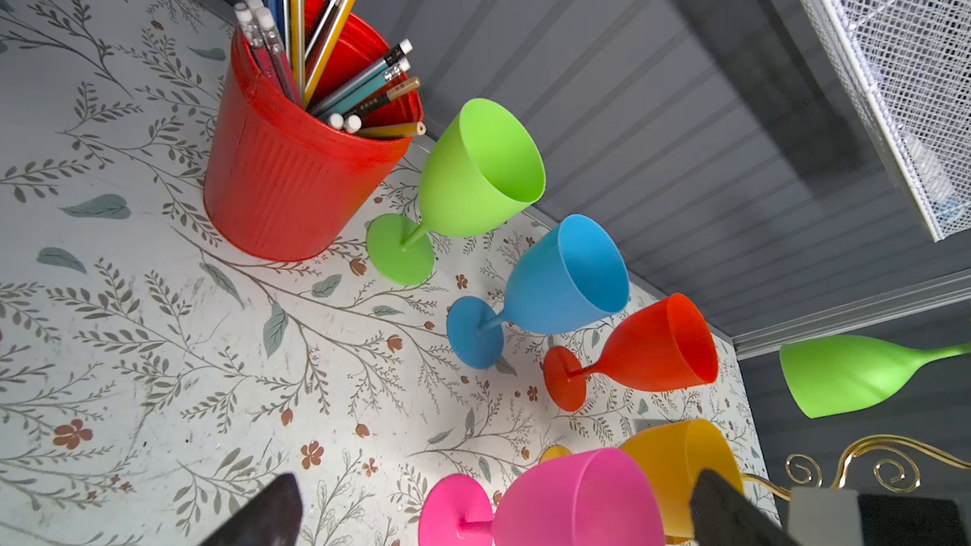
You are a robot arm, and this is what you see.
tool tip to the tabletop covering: 0.265 metres
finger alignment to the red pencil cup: 0.119 metres left, then 0.029 metres up
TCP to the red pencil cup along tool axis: 0.177 metres
